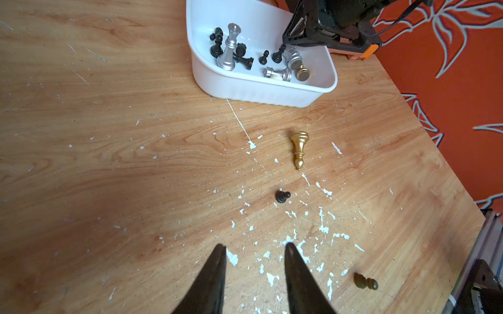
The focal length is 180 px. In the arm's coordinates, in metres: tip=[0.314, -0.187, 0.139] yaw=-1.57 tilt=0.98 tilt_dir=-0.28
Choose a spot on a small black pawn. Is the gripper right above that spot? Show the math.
Small black pawn: pixel (282, 195)
Spot straight below the gripper: (213, 248)
Error right in the image ≈ 0.086 m
Error up in the image ≈ 0.060 m
Image right, in the arm's axes = (cos(yaw), sin(yaw)) = (cos(-1.57), sin(-1.57)) = (0.001, -1.000)
Image up, in the arm's axes = (-sin(yaw), cos(yaw)) = (1.000, 0.001)
Move = error right × image right + error up × image up = 0.086 × (0.001, -1.000) + 0.060 × (1.000, 0.001) = (0.060, -0.086) m
Goal = tip + move = (0.314, -0.187) + (0.060, -0.086) = (0.374, -0.273) m
Distance to move = √(0.060² + (-0.086)²) = 0.105 m
Lined up (within 0.02 m)? 0.105 ≥ 0.02, so no
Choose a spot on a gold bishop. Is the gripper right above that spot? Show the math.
Gold bishop: pixel (298, 148)
Spot straight below the gripper: (213, 248)
Error right in the image ≈ 0.119 m
Error up in the image ≈ 0.131 m
Image right, in the arm's axes = (cos(yaw), sin(yaw)) = (cos(-1.57), sin(-1.57)) = (0.001, -1.000)
Image up, in the arm's axes = (-sin(yaw), cos(yaw)) = (1.000, 0.001)
Move = error right × image right + error up × image up = 0.119 × (0.001, -1.000) + 0.131 × (1.000, 0.001) = (0.131, -0.119) m
Goal = tip + move = (0.314, -0.187) + (0.131, -0.119) = (0.445, -0.306) m
Distance to move = √(0.131² + (-0.119)²) = 0.177 m
Lined up (within 0.02 m)? 0.177 ≥ 0.02, so no
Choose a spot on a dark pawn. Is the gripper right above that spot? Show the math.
Dark pawn: pixel (366, 283)
Spot straight below the gripper: (213, 248)
Error right in the image ≈ 0.206 m
Error up in the image ≈ -0.042 m
Image right, in the arm's axes = (cos(yaw), sin(yaw)) = (cos(-1.57), sin(-1.57)) = (0.001, -1.000)
Image up, in the arm's axes = (-sin(yaw), cos(yaw)) = (1.000, 0.001)
Move = error right × image right + error up × image up = 0.206 × (0.001, -1.000) + (-0.042) × (1.000, 0.001) = (-0.042, -0.206) m
Goal = tip + move = (0.314, -0.187) + (-0.042, -0.206) = (0.272, -0.393) m
Distance to move = √((-0.042)² + (-0.206)²) = 0.210 m
Lined up (within 0.02 m)? 0.210 ≥ 0.02, so no
